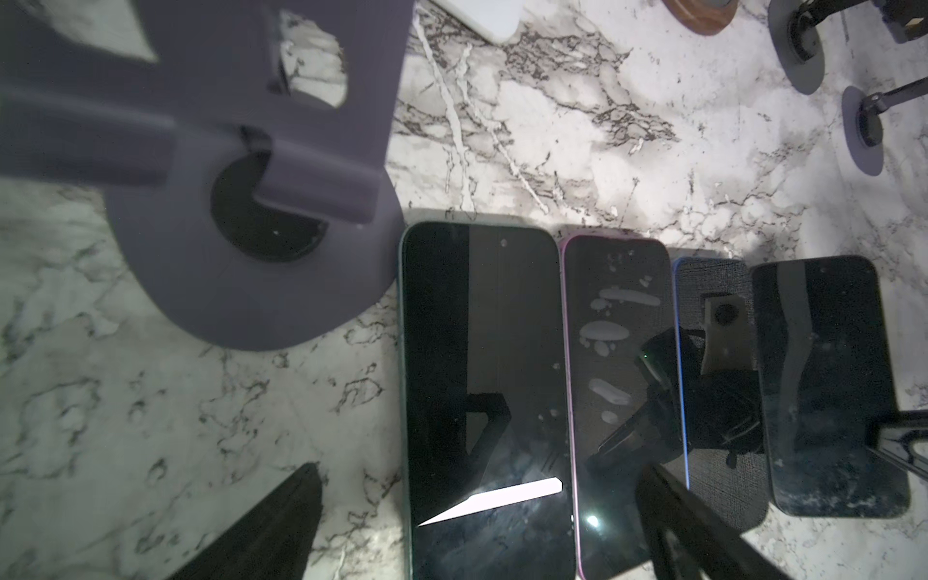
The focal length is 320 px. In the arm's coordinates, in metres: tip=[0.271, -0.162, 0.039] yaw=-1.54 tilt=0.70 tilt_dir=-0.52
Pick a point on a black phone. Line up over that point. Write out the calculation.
Black phone: pixel (485, 381)
Where the gripper would land: (444, 455)
Offset right in the image ≈ 0.016 m
Offset up in the image ≈ 0.025 m
Image right, in the arm's axes = (cos(yaw), sin(yaw)) = (cos(-1.54), sin(-1.54)) = (0.031, -1.000)
Image up, in the arm's axes = (-sin(yaw), cos(yaw)) = (1.000, 0.031)
Move = offset right × image right + offset up × image up = 0.016 × (0.031, -1.000) + 0.025 × (1.000, 0.031) = (0.025, -0.015) m
New position = tip + move = (0.271, -0.162) + (0.025, -0.015) = (0.296, -0.177) m
Distance to move = √(0.025² + (-0.015)²) = 0.029 m
Lined up already (within 0.02 m)? 0.029 ≥ 0.02, so no
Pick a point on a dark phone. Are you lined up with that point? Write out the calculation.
Dark phone: pixel (823, 349)
Where the gripper would land: (444, 455)
Offset right in the image ≈ 0.228 m
Offset up in the image ≈ 0.033 m
Image right, in the arm's axes = (cos(yaw), sin(yaw)) = (cos(-1.54), sin(-1.54)) = (0.031, -1.000)
Image up, in the arm's axes = (-sin(yaw), cos(yaw)) = (1.000, 0.031)
Move = offset right × image right + offset up × image up = 0.228 × (0.031, -1.000) + 0.033 × (1.000, 0.031) = (0.040, -0.227) m
New position = tip + move = (0.271, -0.162) + (0.040, -0.227) = (0.311, -0.389) m
Distance to move = √(0.040² + (-0.227)²) = 0.230 m
Lined up (within 0.02 m)? 0.230 ≥ 0.02, so no
